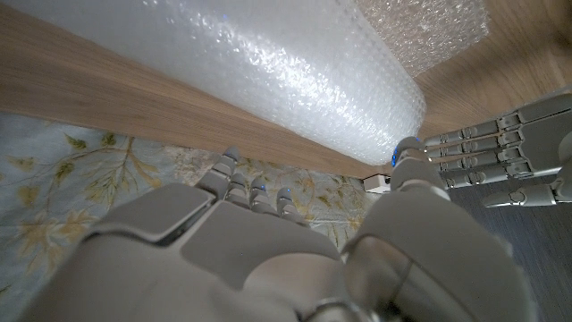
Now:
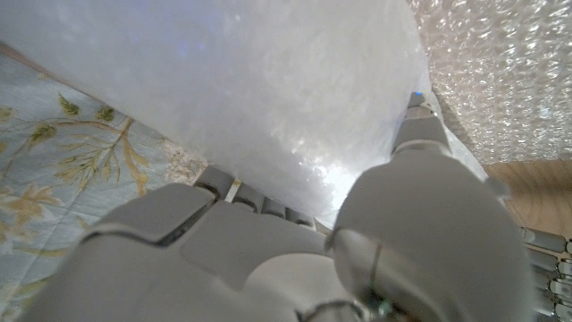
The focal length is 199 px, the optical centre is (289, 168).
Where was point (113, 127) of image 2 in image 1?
[118, 148]
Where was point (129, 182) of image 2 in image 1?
[146, 189]
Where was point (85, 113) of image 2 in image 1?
[91, 144]
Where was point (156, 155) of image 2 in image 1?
[162, 160]
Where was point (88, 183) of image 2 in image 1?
[114, 198]
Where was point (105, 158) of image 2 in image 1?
[121, 175]
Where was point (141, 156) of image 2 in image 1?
[150, 164]
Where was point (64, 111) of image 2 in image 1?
[74, 147]
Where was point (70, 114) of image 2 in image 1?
[80, 149]
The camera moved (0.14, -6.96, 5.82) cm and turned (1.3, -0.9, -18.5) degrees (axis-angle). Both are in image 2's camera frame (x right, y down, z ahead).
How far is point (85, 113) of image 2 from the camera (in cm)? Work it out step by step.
Same point in image 1: (91, 144)
Lens distortion: small
Corrected for the turn = (91, 144) rotated by (-1.3, 0.9, 18.5) degrees = (115, 89)
Shift in x = 115 - 85 = 30 px
Pixels from centre = 115 - 289 = -174 px
Depth = (focal length * move right - pixels from centre * move ahead) / shift = (199 * 0.14 - (-174) * 5.82) / 30 = (27.86 - (-1012.68)) / 30 = 1040.54 / 30 = 34.7 cm
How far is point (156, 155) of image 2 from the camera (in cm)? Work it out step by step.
Same point in image 1: (162, 160)
Lens distortion: small
Corrected for the turn = (162, 160) rotated by (-1.3, 0.9, 18.5) degrees = (175, 126)
Shift in y = 126 - 155 = -29 px
Pixels from centre = 126 - 168 = -42 px
Depth = (focal length * move down - pixels from centre * move ahead) / shift = (199 * (-6.96) - (-42) * 5.82) / (-29) = (-1385.04 - (-244.44)) / (-29) = -1140.6 / (-29) = 39.3 cm
